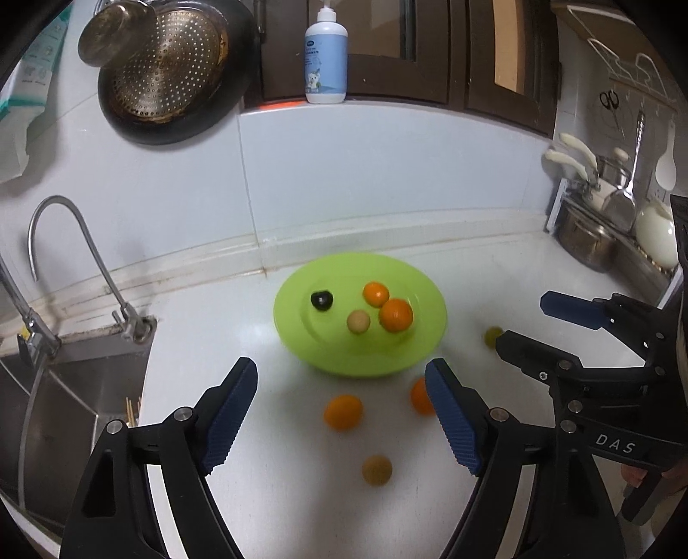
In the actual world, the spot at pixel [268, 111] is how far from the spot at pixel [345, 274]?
26.0 cm

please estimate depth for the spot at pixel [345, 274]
39.1 cm

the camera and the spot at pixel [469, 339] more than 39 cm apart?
No

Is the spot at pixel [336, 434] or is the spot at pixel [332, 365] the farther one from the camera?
The spot at pixel [332, 365]

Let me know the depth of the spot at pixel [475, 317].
33.2 cm

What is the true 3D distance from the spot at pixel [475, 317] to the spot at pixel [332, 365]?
21.0 cm

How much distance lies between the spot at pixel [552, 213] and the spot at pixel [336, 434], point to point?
70.5 cm

